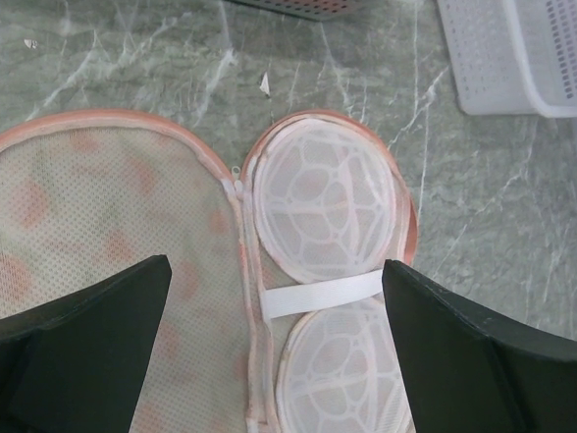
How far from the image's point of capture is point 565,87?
619mm

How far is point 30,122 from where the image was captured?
0.249 meters

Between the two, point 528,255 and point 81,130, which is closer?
point 81,130

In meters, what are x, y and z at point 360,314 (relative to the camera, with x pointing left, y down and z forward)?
(-0.067, 0.091, 0.353)

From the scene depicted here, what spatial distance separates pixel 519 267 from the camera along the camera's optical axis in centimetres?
51.8

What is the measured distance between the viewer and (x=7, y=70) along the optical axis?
0.814ft

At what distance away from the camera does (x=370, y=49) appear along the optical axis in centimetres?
42.3

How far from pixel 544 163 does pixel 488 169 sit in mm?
153

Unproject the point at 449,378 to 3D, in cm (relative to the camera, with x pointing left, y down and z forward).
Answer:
(-3.7, 3.7, 8.7)

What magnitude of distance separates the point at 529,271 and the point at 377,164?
1.067 feet

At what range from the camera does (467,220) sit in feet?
1.548

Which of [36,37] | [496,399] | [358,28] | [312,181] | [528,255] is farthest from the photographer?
[528,255]

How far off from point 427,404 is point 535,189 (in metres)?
0.576

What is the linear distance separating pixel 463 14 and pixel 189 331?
460 millimetres

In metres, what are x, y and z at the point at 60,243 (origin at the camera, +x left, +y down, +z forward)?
(0.149, 0.018, 0.250)

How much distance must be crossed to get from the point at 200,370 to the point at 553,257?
21.56 inches

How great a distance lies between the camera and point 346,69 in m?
0.401

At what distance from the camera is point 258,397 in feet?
0.944

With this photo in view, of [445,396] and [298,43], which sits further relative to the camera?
[298,43]

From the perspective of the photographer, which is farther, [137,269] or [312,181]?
[312,181]

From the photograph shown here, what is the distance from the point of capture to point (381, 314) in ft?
1.184

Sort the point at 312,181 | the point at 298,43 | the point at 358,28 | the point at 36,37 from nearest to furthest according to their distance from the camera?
the point at 36,37, the point at 312,181, the point at 298,43, the point at 358,28

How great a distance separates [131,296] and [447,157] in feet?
1.440
